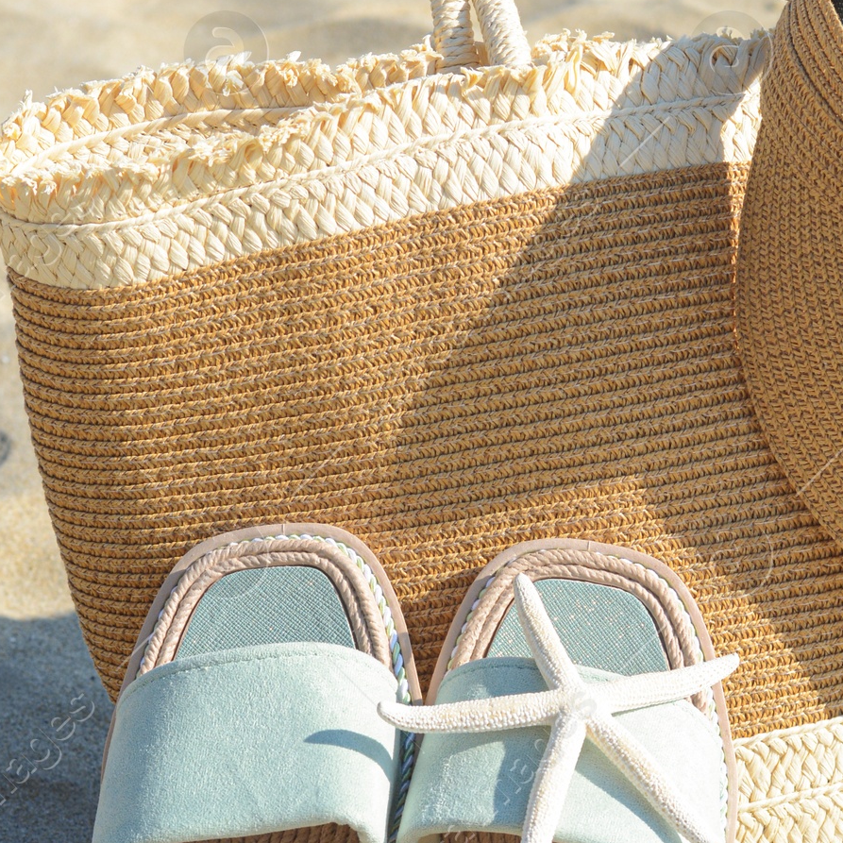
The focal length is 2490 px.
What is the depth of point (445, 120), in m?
0.78
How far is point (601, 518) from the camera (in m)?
0.79
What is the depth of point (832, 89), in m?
0.76
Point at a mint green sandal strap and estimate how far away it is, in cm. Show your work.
Pixel: (591, 800)
Endpoints: (414, 772), (723, 817)
Apparent size = √((723 - 414)² + (817 - 772)²) = 312 px
Actual size ≈ 9.2 cm
Distance = focal length · actual size / apparent size = 2490 · 9.2 / 312 = 73.4 cm
